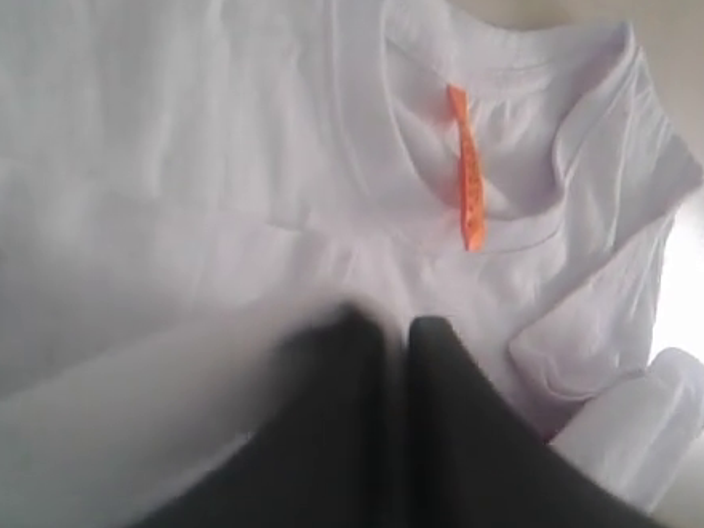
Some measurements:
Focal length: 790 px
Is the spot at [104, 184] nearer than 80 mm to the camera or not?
nope
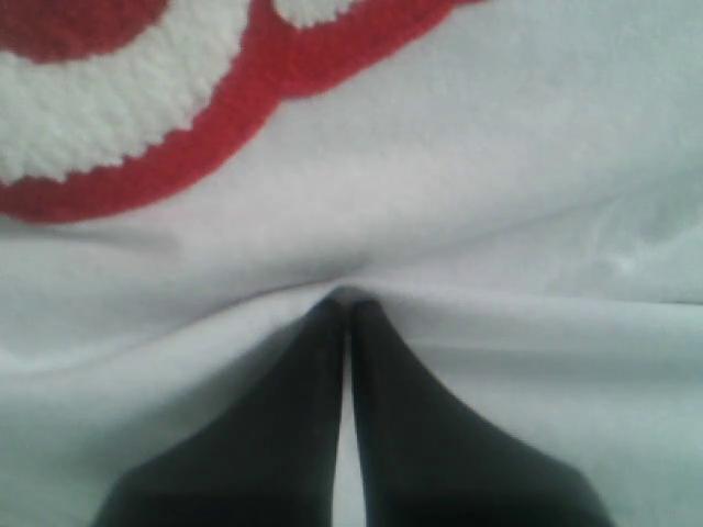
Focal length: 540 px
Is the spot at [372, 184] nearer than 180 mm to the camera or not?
yep
